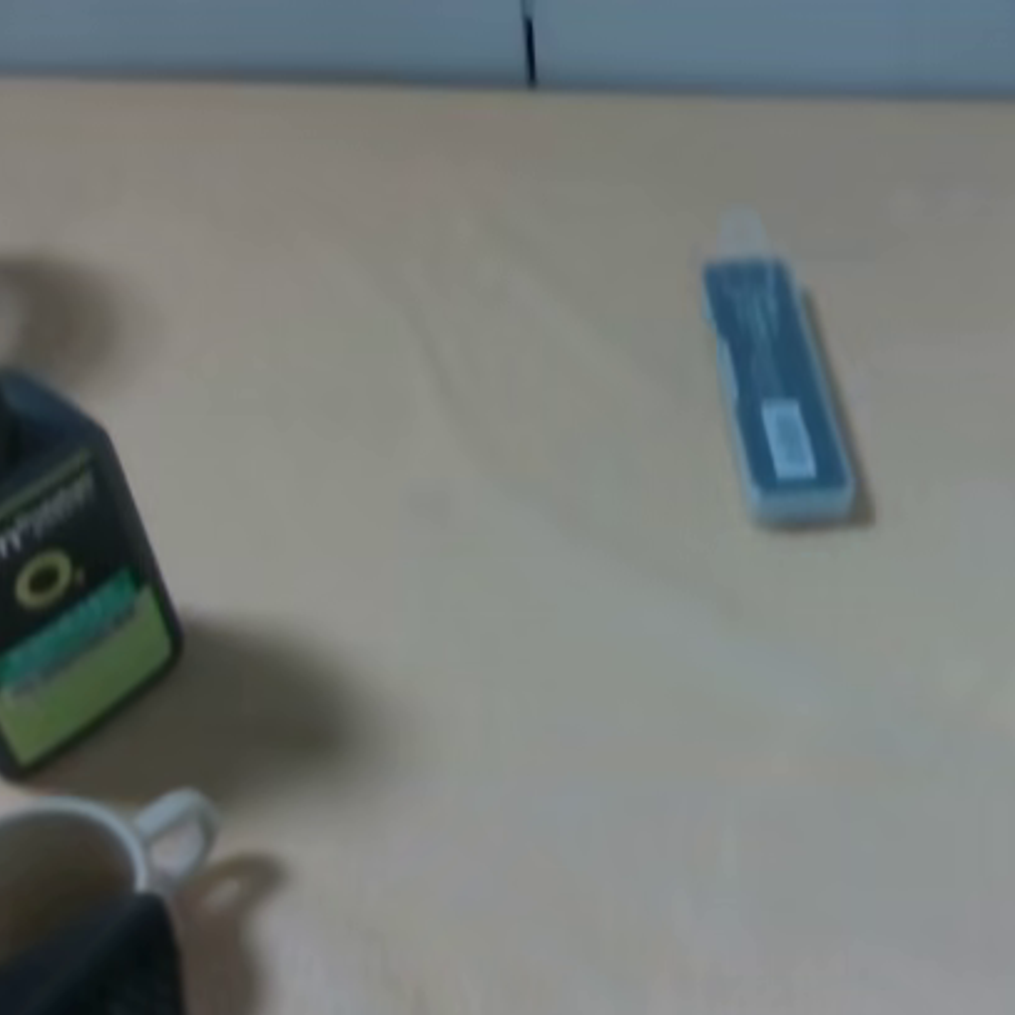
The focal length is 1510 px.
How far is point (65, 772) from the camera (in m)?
0.423
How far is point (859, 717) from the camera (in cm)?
45.1
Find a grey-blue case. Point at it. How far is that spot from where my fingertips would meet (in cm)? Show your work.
Where the fingertips would meet: pixel (753, 975), depth: about 12.0 cm
Grey-blue case: pixel (779, 399), depth: about 51.4 cm
Forward = object depth - fingertip depth = 51.4 - 12.0 = 39.4 cm
Right of the fingertips: about 1.7 cm
Down from the fingertips: about -9.7 cm
Straight-line distance = sqrt(forward^2 + right^2 + down^2) = sqrt(39.4^2 + 1.7^2 + (-9.7)^2) = 40.6 cm
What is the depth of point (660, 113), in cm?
64.4
